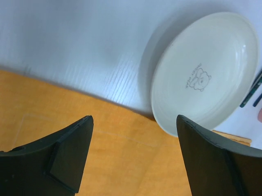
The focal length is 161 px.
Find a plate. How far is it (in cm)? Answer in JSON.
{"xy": [205, 77], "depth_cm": 26.3}
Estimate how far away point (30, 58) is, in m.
0.166
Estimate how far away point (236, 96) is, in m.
0.314
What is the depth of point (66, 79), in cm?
18.8
